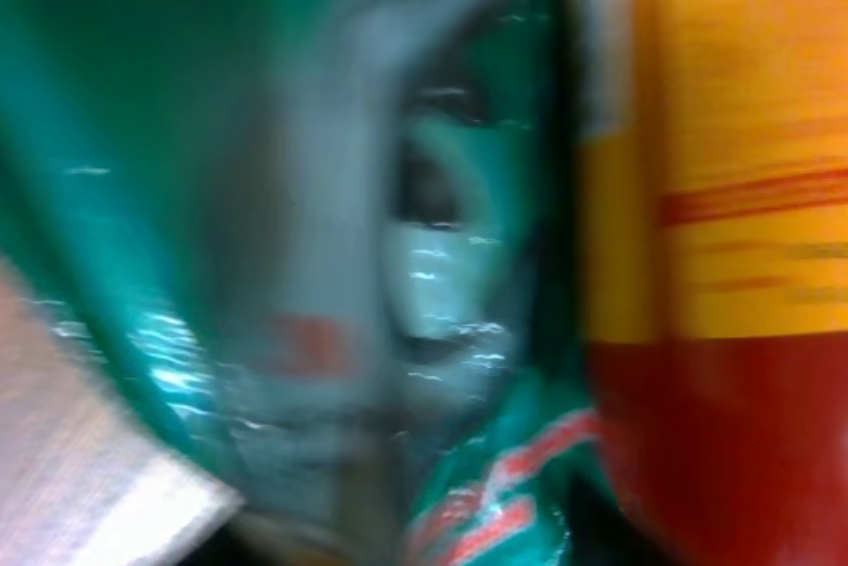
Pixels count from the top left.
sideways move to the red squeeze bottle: right by 55 mm
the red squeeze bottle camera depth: 84 mm
